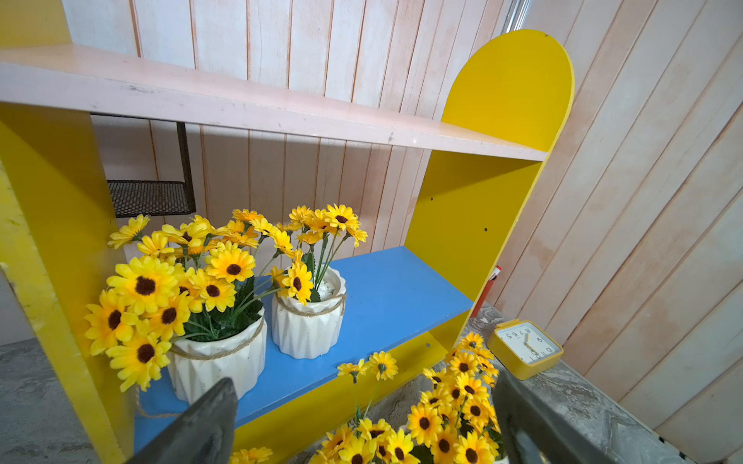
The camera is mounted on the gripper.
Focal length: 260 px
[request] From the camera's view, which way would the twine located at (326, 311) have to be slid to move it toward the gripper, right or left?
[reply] right
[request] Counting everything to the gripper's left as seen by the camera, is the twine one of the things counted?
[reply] yes
